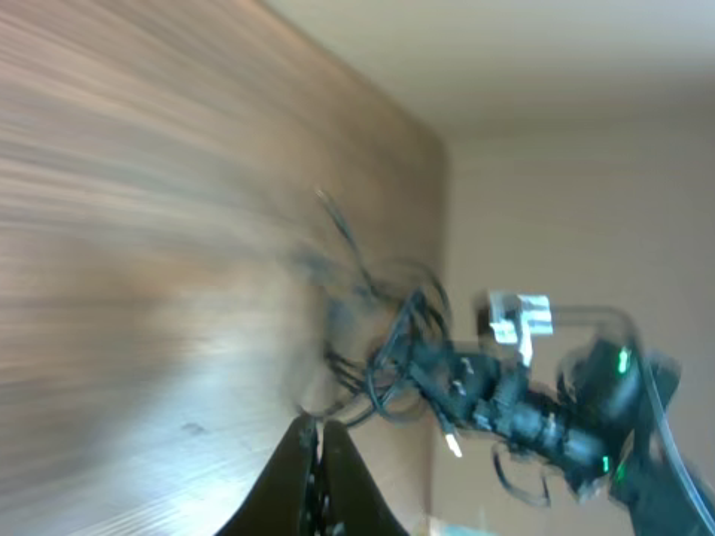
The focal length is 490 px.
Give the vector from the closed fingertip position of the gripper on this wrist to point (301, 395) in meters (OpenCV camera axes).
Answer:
(-0.064, 0.127, 0.513)

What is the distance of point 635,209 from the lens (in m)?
0.867

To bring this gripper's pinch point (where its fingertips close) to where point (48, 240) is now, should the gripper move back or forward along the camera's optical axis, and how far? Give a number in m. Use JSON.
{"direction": "forward", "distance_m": 0.240}

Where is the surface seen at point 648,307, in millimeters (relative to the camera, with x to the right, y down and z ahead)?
(492, 67, 849)

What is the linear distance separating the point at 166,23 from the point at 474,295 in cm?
76.9

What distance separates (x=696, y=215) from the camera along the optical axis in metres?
0.821

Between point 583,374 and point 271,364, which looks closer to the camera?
point 583,374

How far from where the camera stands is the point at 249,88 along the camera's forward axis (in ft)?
1.670

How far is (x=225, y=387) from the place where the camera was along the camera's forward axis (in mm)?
493

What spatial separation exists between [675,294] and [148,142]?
2.749 ft

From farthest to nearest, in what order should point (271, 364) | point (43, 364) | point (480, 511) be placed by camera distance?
1. point (480, 511)
2. point (271, 364)
3. point (43, 364)

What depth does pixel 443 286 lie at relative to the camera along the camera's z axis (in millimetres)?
1023

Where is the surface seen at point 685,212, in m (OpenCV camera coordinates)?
(0.539, -0.092, 0.828)

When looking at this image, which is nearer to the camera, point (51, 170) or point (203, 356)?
point (51, 170)

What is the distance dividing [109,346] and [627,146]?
2.893 feet

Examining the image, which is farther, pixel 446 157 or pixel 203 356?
pixel 446 157

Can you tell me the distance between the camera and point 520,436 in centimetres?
40.9

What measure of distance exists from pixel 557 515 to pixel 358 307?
561mm

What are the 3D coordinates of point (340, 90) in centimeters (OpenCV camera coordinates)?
(-2.5, -24.4, 66.3)

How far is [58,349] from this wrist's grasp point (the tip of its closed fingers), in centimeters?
33.0

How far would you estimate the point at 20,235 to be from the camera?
0.318 meters

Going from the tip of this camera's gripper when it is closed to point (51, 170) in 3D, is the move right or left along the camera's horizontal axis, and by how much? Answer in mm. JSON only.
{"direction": "left", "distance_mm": 215}

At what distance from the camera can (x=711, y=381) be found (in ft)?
2.633

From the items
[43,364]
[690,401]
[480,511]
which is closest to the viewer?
[43,364]

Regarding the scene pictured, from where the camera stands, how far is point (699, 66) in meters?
0.658

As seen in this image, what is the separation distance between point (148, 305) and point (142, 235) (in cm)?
6.1

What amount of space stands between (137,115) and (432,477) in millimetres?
908
